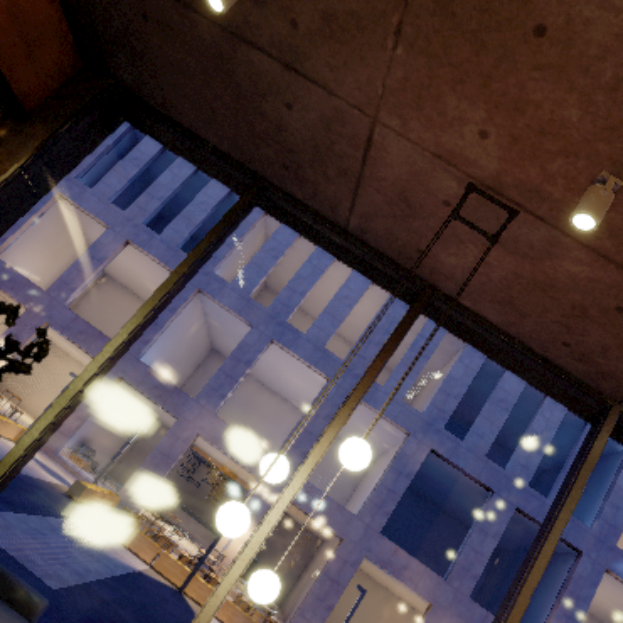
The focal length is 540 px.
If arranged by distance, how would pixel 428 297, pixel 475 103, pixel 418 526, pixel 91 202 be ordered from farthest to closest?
pixel 418 526
pixel 91 202
pixel 428 297
pixel 475 103

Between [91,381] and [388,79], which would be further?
[91,381]

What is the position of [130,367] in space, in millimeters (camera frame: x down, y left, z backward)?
(2401, 7433, -21925)

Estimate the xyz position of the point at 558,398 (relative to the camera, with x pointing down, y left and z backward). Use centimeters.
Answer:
(90, -250, -542)

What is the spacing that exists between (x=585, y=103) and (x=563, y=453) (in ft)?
89.1

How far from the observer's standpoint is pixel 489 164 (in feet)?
12.2

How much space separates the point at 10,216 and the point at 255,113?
2865 mm

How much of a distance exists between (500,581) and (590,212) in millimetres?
27033

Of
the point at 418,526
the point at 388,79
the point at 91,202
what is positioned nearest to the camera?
the point at 388,79

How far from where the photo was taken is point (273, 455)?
336 cm

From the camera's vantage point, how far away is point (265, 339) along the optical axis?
22.9m

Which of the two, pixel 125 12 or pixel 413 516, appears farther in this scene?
pixel 413 516

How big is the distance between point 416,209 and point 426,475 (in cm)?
2263

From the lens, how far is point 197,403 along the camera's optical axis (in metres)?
21.6

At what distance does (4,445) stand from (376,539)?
13261 mm

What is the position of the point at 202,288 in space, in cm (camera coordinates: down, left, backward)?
(-89, 476, -2364)

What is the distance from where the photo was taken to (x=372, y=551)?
781 inches

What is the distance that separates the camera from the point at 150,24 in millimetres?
4787

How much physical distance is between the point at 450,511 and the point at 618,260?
87.1ft

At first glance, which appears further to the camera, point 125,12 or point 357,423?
point 357,423

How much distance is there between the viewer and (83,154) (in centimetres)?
612

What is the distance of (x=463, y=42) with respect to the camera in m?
3.19

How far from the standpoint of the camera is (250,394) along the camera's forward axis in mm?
30011
